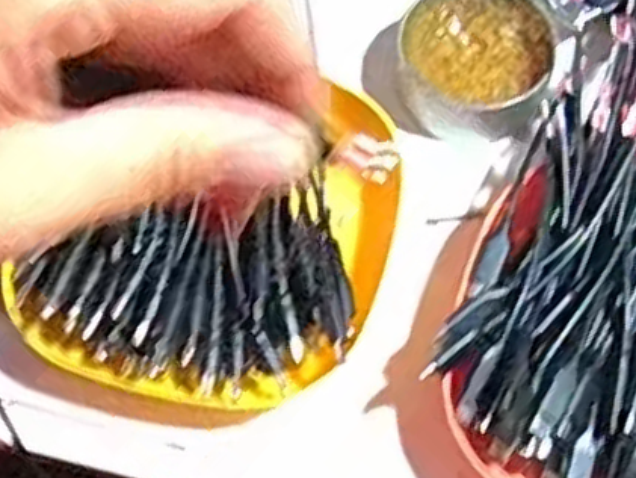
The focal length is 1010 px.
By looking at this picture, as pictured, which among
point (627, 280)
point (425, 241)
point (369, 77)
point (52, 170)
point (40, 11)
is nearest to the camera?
point (40, 11)

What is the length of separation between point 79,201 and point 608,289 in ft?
0.744

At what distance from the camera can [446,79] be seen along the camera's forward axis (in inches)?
16.73

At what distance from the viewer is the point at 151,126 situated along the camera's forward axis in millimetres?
187

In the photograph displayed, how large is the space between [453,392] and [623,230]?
8.4cm

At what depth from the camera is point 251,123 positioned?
0.195m

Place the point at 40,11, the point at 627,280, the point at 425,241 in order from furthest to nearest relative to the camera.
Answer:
the point at 425,241
the point at 627,280
the point at 40,11

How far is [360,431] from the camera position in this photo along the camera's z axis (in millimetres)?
372

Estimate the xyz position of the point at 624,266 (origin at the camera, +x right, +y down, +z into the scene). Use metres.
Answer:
(0.108, 0.010, 0.357)

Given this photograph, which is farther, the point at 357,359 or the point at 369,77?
the point at 369,77

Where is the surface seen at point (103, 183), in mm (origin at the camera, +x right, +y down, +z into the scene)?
(-38, -10, 183)

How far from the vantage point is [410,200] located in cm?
40.5

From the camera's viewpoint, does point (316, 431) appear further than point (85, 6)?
Yes

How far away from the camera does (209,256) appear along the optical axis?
1.212 feet

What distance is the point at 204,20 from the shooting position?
0.173 metres

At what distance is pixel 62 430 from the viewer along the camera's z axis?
1.230ft

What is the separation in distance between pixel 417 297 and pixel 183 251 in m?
0.093

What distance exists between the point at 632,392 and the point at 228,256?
150 mm

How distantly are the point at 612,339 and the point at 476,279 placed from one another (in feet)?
0.169

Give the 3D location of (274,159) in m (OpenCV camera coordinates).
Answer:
(-0.009, -0.016, 0.201)

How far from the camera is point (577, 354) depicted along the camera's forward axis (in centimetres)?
34.2

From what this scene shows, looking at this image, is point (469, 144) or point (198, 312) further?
point (469, 144)

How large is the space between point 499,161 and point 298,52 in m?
0.245
